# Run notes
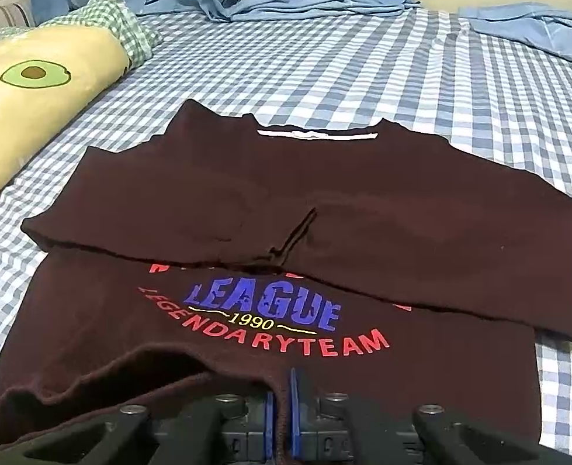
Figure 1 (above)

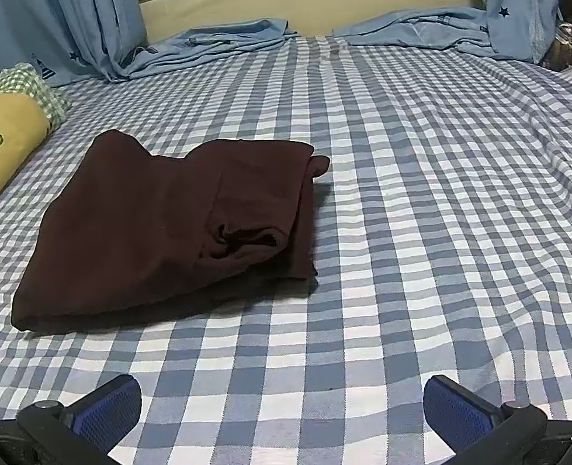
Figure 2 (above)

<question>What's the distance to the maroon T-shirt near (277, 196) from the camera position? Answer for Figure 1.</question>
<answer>51.9 cm</answer>
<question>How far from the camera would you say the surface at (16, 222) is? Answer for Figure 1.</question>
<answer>57.3 cm</answer>
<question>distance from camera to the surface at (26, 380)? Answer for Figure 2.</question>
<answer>36.2 cm</answer>
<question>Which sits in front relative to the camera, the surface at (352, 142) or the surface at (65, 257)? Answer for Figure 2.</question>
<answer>The surface at (65, 257)</answer>
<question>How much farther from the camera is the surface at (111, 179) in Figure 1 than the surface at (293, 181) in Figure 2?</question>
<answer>11.4 cm</answer>
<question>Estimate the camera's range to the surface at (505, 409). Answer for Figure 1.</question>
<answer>27.9 cm</answer>
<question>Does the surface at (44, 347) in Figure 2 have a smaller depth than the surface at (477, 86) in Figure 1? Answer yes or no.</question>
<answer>Yes</answer>
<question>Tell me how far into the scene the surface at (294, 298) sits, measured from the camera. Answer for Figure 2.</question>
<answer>42.2 cm</answer>
